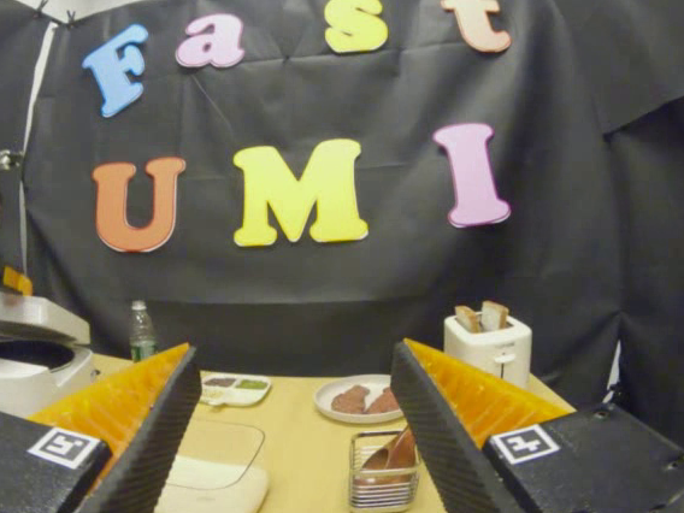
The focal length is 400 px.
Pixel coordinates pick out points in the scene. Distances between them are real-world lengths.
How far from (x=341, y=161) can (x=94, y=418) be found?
1.000m

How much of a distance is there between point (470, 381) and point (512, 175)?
1009 millimetres

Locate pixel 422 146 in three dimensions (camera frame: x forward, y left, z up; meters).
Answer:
(1.017, -0.230, 0.337)

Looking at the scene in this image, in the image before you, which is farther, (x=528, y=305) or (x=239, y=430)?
(x=528, y=305)

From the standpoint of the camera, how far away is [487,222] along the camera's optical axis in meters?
0.990

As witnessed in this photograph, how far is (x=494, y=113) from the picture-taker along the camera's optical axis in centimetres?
98.8

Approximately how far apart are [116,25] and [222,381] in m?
1.431

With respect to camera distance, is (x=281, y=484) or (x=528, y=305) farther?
(x=528, y=305)

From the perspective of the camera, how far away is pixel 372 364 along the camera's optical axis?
100.8 cm

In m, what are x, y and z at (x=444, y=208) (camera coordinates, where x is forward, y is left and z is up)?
(0.997, -0.276, 0.135)

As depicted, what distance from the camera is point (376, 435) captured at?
465mm

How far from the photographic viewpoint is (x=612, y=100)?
84.1cm

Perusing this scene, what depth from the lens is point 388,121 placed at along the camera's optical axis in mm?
1025

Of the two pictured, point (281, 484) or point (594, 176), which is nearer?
point (281, 484)

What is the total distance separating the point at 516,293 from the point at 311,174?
26.77 inches

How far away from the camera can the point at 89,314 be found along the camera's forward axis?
1000 millimetres

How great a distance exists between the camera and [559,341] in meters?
0.973
